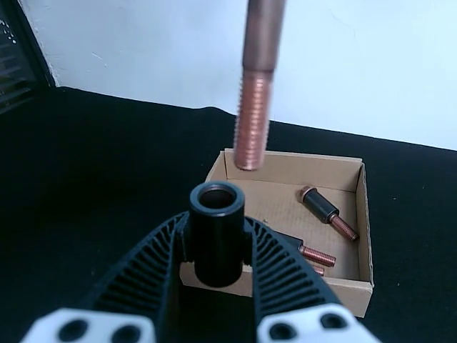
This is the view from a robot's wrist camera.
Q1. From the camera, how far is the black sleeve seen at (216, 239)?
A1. From where the picture was taken, the black sleeve seen at (216, 239) is about 4.5 inches away.

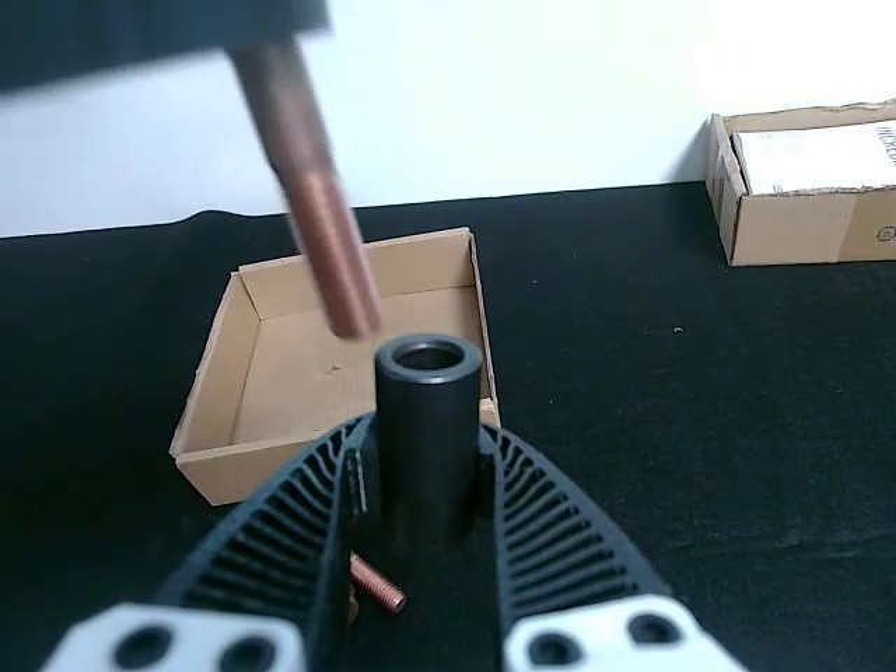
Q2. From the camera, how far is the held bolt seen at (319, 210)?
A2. From where the picture was taken, the held bolt seen at (319, 210) is about 3.6 inches away.

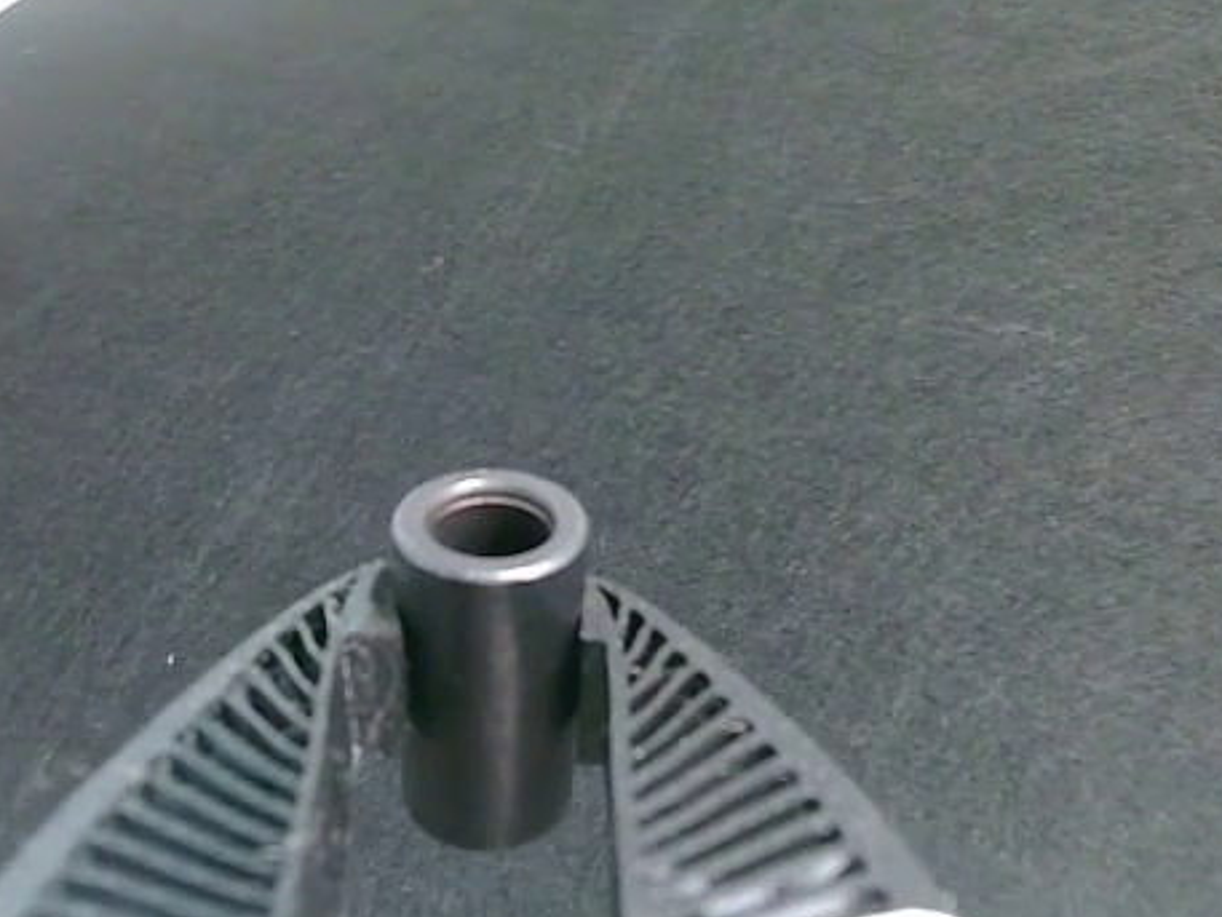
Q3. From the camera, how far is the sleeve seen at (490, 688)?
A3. From where the picture was taken, the sleeve seen at (490, 688) is about 4.8 inches away.

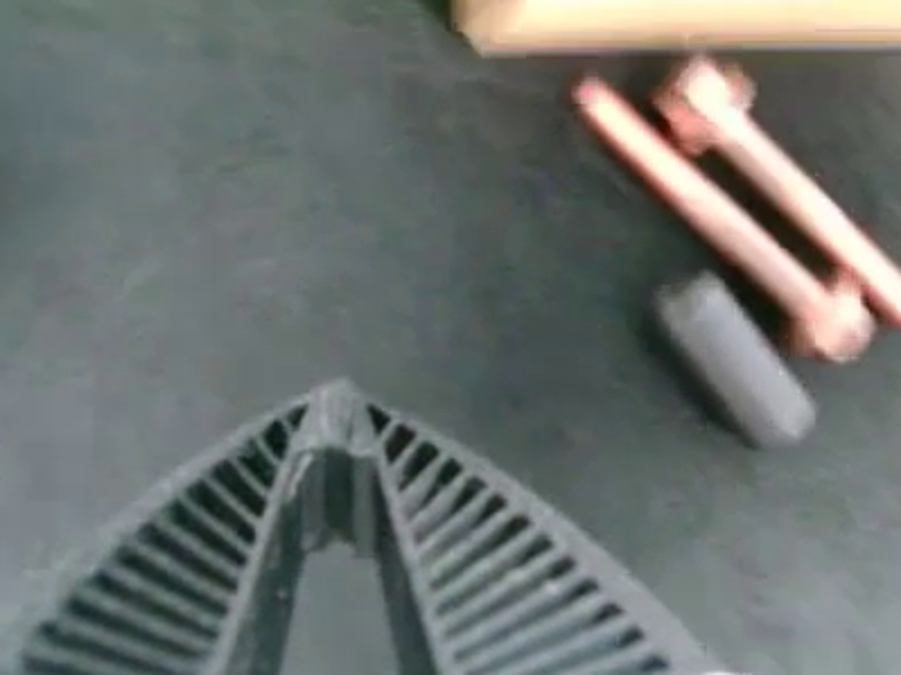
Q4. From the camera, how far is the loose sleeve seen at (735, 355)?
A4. From where the picture was taken, the loose sleeve seen at (735, 355) is about 8.1 inches away.

